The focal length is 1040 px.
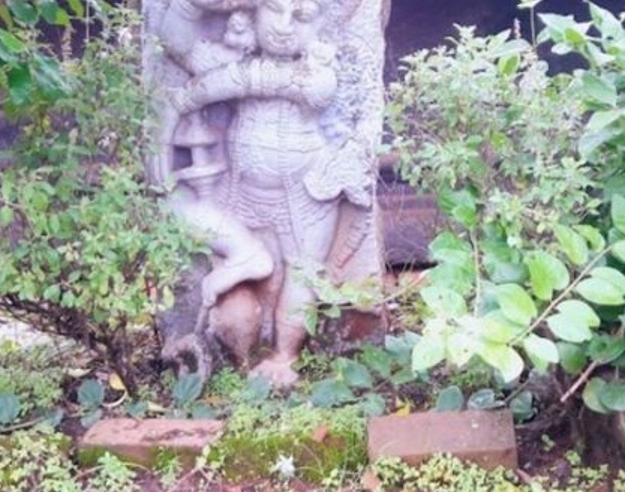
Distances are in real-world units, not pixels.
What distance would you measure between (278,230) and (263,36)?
578 mm

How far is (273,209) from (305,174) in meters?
0.14

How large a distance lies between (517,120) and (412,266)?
158 cm

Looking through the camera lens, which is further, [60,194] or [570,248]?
[60,194]

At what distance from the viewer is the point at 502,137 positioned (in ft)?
8.44

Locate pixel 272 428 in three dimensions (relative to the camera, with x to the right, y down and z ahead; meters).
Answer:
(-0.10, 0.45, 2.62)

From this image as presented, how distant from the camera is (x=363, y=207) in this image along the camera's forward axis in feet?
10.2

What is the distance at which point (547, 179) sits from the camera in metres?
2.35

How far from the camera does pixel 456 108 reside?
2.61 metres

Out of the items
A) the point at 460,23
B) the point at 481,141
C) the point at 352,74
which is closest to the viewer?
the point at 481,141

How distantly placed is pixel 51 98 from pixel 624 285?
1.44 m

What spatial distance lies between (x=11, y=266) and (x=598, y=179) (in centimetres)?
143

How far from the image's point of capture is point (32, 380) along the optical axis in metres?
3.02

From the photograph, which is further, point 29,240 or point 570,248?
point 29,240

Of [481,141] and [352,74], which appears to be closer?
[481,141]

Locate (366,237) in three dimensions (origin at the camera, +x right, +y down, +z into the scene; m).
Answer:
(0.16, -0.03, 3.14)

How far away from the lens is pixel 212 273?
3117mm

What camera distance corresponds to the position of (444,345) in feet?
6.78

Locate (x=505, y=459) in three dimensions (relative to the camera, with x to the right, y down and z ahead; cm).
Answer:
(45, 50, 243)

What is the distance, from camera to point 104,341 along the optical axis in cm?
293

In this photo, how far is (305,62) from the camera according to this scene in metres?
3.03

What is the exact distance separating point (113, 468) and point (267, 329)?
78cm

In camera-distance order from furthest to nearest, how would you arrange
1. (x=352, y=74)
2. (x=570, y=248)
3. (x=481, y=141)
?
(x=352, y=74) > (x=481, y=141) > (x=570, y=248)
